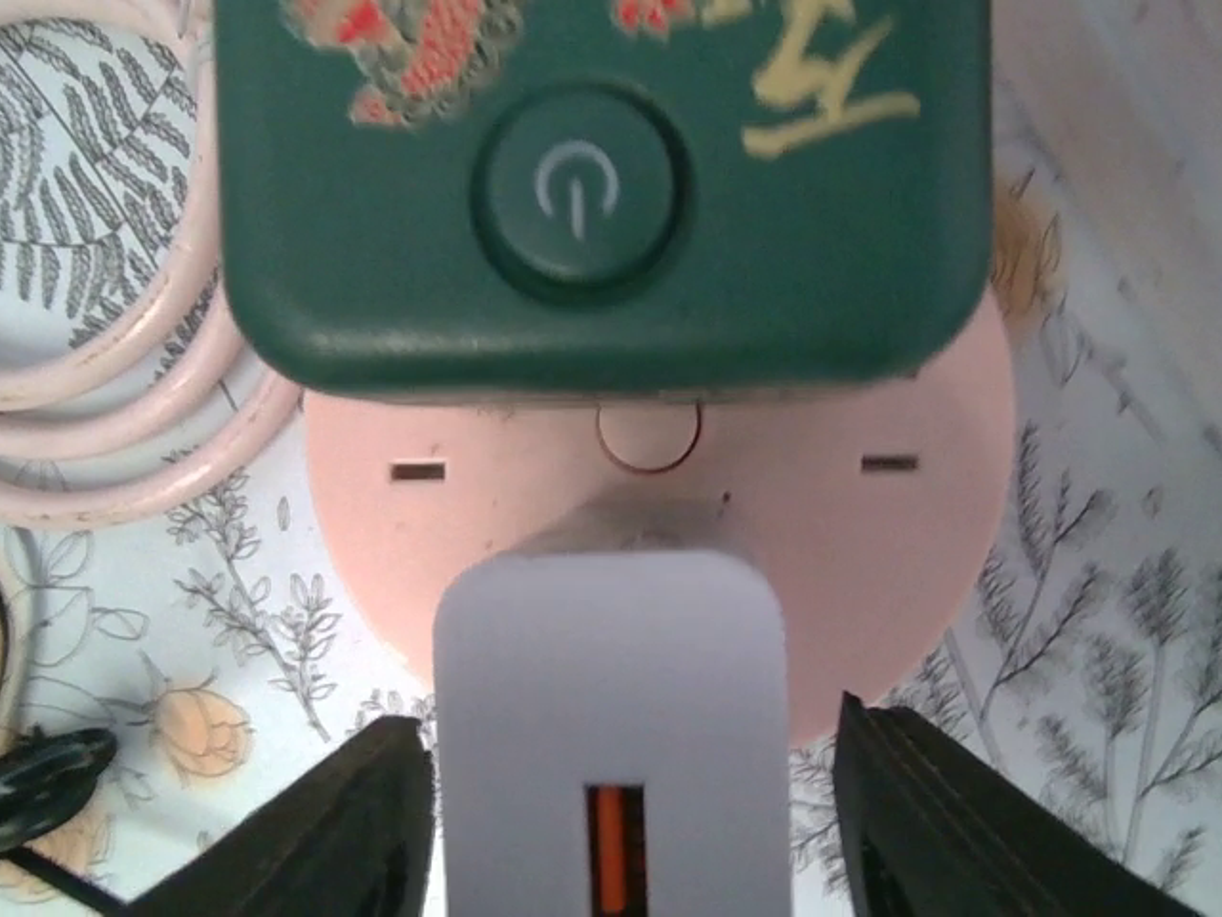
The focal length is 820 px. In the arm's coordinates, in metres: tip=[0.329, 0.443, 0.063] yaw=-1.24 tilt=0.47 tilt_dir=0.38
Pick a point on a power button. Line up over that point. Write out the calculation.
Power button: pixel (577, 195)
Spot straight below the gripper: (650, 757)
Error right in the image ≈ -0.003 m
Error up in the image ≈ 0.051 m
Image right, in the arm's axes = (cos(yaw), sin(yaw)) = (cos(-1.24), sin(-1.24)) = (0.325, -0.946)
Image up, in the arm's axes = (-sin(yaw), cos(yaw)) = (0.946, 0.325)
Move = error right * image right + error up * image up = -0.003 * (0.325, -0.946) + 0.051 * (0.946, 0.325) = (0.047, 0.019) m
Goal = tip + move = (0.329, 0.443) + (0.047, 0.019) = (0.376, 0.462) m
Distance to move = sqrt(0.047^2 + 0.019^2) = 0.051 m
Lined up before the move (within 0.02 m)? 0.051 >= 0.02, so no
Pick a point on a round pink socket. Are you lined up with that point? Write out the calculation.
Round pink socket: pixel (852, 478)
Spot straight below the gripper: (650, 757)
Error right in the image ≈ 0.028 m
Error up in the image ≈ 0.033 m
Image right, in the arm's axes = (cos(yaw), sin(yaw)) = (cos(-1.24), sin(-1.24)) = (0.325, -0.946)
Image up, in the arm's axes = (-sin(yaw), cos(yaw)) = (0.946, 0.325)
Move = error right * image right + error up * image up = 0.028 * (0.325, -0.946) + 0.033 * (0.946, 0.325) = (0.040, -0.016) m
Goal = tip + move = (0.329, 0.443) + (0.040, -0.016) = (0.369, 0.427) m
Distance to move = sqrt(0.040^2 + (-0.016)^2) = 0.043 m
Lined up (within 0.02 m)? 0.043 >= 0.02, so no
